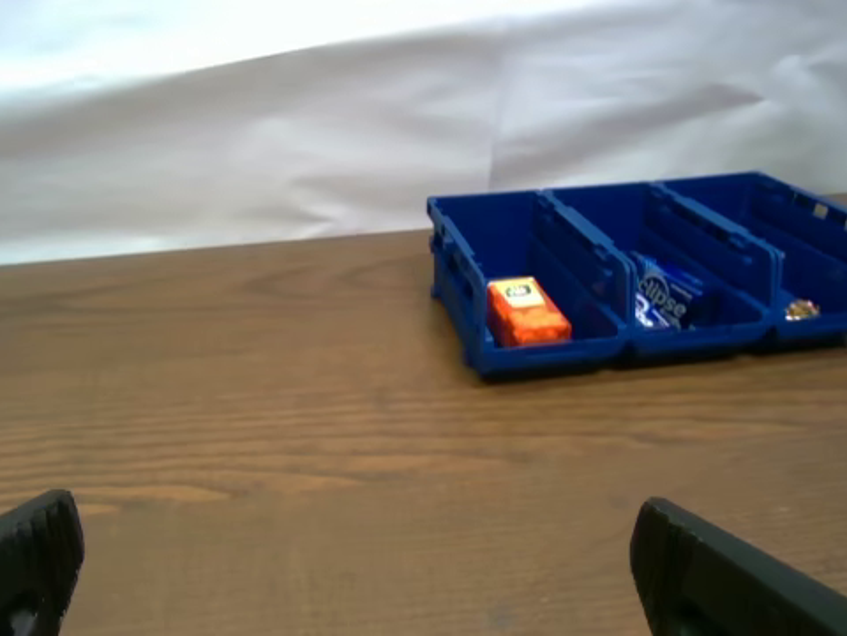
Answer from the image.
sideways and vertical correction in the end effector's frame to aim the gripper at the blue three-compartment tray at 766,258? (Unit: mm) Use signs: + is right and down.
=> (256, 56)
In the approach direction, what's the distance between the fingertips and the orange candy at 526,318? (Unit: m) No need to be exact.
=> 0.28
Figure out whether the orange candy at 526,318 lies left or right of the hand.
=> right
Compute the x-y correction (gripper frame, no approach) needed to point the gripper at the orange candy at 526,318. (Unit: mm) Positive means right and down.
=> (104, 97)
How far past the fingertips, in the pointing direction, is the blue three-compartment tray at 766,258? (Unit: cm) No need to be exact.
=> 30
